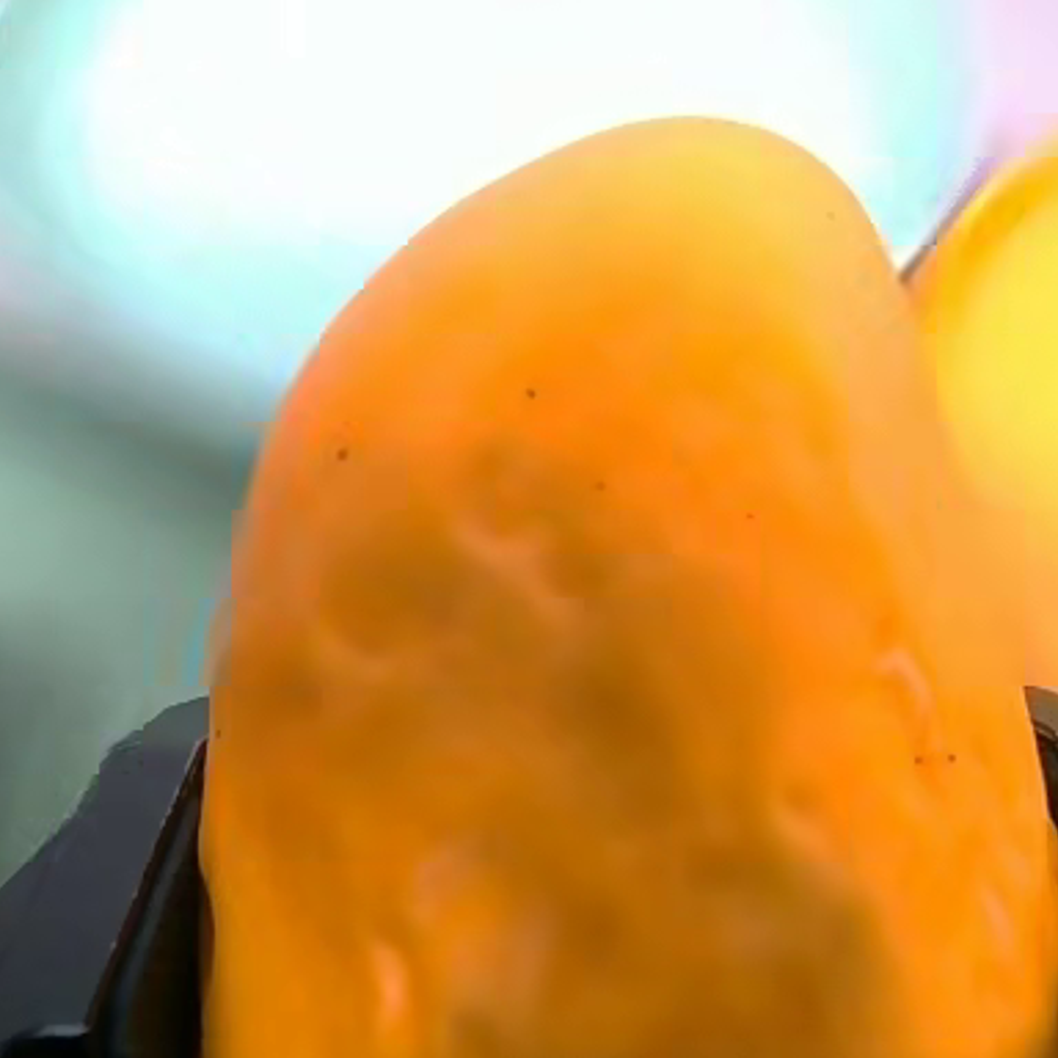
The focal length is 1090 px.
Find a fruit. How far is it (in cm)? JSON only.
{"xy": [632, 725], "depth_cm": 5.8}
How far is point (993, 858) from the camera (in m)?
0.063
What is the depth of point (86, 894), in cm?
6.3
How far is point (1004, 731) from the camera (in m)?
0.067
